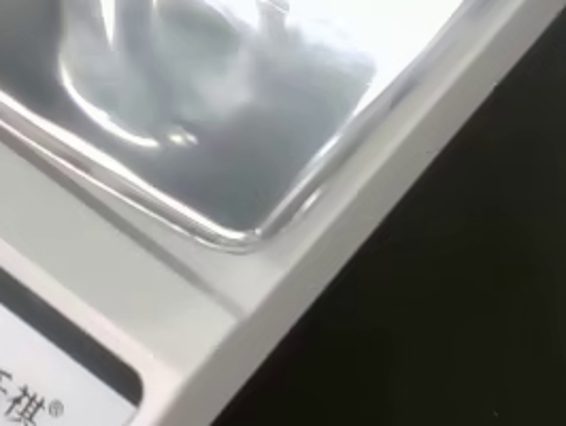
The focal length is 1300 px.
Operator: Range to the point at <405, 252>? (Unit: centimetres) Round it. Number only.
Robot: 35
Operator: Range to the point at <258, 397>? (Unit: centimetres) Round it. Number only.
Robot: 34
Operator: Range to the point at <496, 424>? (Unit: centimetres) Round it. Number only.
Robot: 34
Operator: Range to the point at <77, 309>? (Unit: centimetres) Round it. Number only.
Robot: 28
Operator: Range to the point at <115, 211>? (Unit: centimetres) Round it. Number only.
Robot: 28
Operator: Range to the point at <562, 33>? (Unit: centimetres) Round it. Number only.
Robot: 38
